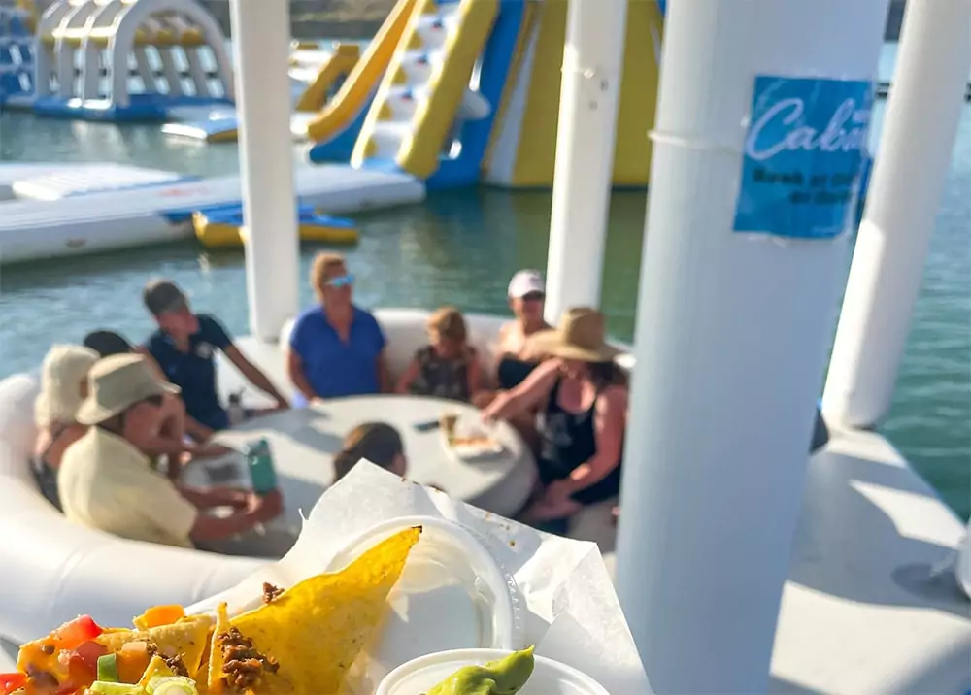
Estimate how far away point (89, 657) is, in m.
0.780
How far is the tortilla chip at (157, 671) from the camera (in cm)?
72.5
